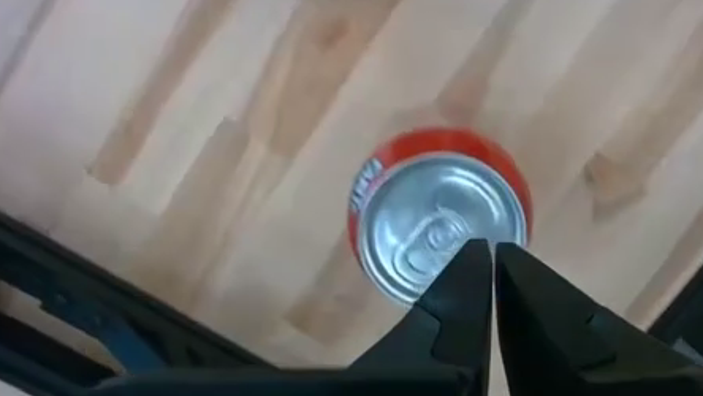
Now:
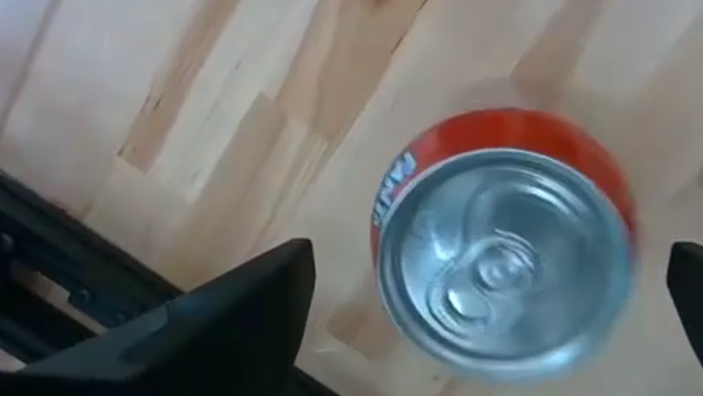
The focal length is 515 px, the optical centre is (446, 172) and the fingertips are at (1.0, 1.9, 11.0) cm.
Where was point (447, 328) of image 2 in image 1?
[406, 280]
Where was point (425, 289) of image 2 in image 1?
[390, 252]
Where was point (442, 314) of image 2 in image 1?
[402, 269]
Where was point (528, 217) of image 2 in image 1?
[459, 200]
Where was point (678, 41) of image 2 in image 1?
[563, 72]
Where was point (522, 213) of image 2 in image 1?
[455, 198]
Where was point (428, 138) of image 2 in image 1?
[385, 147]
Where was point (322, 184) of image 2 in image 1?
[280, 193]
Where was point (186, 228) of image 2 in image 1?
[152, 236]
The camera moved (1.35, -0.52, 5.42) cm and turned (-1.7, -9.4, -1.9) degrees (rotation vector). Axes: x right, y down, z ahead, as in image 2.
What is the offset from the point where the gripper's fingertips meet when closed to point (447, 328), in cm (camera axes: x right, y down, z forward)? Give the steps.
Same point in image 1: (406, 280)
Lens distortion: small
Corrected for the turn = (406, 280) rotated by (1.7, 9.4, 1.9) degrees = (487, 264)
Parallax in y = 264 - 328 = -64 px
Pixels from centre = 264 - 172 = 92 px
Depth = (focal length * move down - pixels from centre * move ahead) / parallax = (515 * (-0.52) - 92 * 5.42) / (-64) = (-267.8 - 498.64) / (-64) = -766.44 / (-64) = 12.0 cm
Right of the camera = (x - centre x) * depth / focal length = (447 - 446) * 12.0 / 515 = 0.0 cm
Down from the camera = (y - centre y) * depth / focal length = (328 - 172) * 12.0 / 515 = 3.6 cm
From the fingertips = (right, down, depth) - fingertips = (0.0, 3.6, 12.0) - (1.0, 1.9, 11.0) = (-1.0, 1.7, 1.0) cm
If I closed now, would that point be between the fingertips? no
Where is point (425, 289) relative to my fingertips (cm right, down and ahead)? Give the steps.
Same point in image 1: (390, 252)
Lens distortion: small
Corrected for the turn = (390, 252) rotated by (1.7, 9.4, 1.9) degrees = (472, 236)
Parallax in y = 236 - 289 = -53 px
Pixels from centre = 236 - 172 = 64 px
Depth = (focal length * move down - pixels from centre * move ahead) / parallax = (515 * (-0.52) - 64 * 5.42) / (-53) = (-267.8 - 346.88) / (-53) = -614.68 / (-53) = 11.6 cm
Right of the camera = (x - centre x) * depth / focal length = (425 - 446) * 11.6 / 515 = -0.5 cm
Down from the camera = (y - centre y) * depth / focal length = (289 - 172) * 11.6 / 515 = 2.6 cm
From the fingertips = (right, down, depth) - fingertips = (-0.5, 2.6, 11.6) - (1.0, 1.9, 11.0) = (-1.5, 0.7, 0.6) cm
If I closed now, would that point be between the fingertips? yes
